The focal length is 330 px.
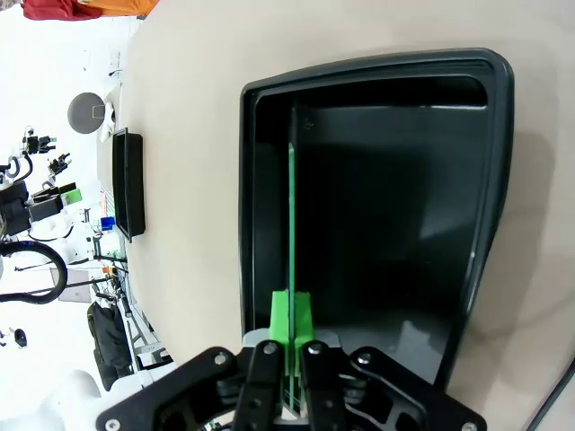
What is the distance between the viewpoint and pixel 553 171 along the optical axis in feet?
0.273

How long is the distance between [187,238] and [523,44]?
34.2 cm

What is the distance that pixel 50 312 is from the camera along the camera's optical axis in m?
2.262

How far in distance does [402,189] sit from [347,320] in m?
0.078

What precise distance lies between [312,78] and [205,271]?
0.786 feet

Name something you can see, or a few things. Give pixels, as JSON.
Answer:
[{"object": "thin green board", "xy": [291, 260]}]

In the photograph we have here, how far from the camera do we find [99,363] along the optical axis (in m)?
1.669

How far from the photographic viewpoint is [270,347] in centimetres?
10.4

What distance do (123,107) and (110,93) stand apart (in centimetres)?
116.9

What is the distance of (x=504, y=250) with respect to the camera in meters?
0.102

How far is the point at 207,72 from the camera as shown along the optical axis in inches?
10.67

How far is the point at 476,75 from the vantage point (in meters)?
0.079

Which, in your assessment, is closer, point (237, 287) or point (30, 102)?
point (237, 287)

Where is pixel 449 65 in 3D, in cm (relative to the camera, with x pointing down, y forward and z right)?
(-5.0, 8.4, 5.2)

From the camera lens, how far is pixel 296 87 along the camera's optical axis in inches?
5.60

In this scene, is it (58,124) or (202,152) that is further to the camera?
(58,124)

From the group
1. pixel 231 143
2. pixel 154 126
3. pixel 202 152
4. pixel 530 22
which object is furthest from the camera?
pixel 154 126

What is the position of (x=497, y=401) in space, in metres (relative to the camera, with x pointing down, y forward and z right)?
(0.078, 0.103, 0.092)
